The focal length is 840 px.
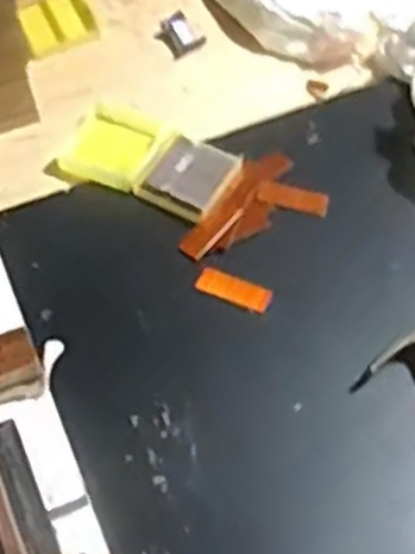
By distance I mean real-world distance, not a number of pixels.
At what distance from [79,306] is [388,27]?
34.3cm

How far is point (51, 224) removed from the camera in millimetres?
642

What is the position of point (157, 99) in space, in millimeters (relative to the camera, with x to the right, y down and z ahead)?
(-44, -149, 732)

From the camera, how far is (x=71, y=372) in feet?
1.99

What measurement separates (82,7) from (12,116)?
0.444ft

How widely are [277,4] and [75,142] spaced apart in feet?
0.65

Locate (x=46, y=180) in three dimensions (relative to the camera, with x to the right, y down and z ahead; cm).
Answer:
(-12.9, -7.6, 67.7)

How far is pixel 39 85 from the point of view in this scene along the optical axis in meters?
0.74

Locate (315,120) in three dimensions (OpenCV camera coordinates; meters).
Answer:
(0.084, -0.122, 0.693)

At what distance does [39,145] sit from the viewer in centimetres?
69.5

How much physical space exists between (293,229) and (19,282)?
0.683 feet

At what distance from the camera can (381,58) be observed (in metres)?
0.72

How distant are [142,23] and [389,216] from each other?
0.920 feet

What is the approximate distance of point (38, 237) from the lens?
635mm

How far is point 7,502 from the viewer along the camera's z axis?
498 mm

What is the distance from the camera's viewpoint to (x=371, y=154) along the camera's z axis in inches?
26.76

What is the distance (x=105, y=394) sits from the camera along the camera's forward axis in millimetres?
604

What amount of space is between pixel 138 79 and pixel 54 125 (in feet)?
0.29
